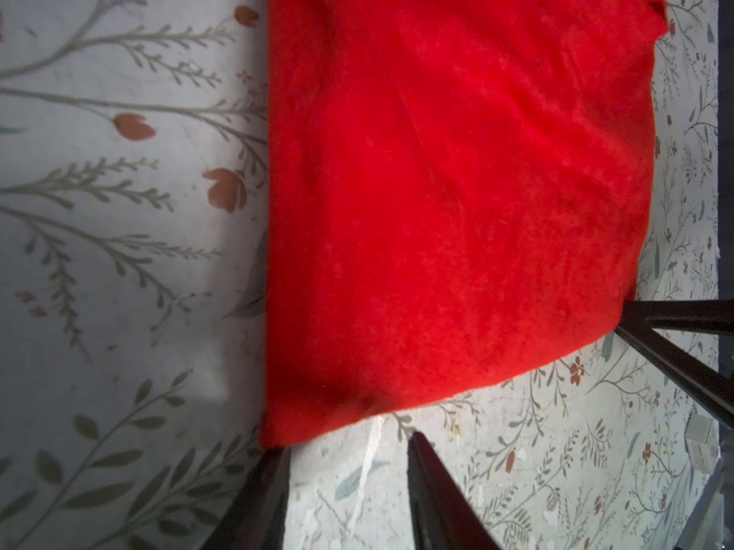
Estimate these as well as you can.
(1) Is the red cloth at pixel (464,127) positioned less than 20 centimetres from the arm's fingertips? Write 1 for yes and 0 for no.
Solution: 1
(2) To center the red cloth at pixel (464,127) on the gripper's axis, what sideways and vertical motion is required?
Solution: right 4.4 centimetres; up 8.2 centimetres
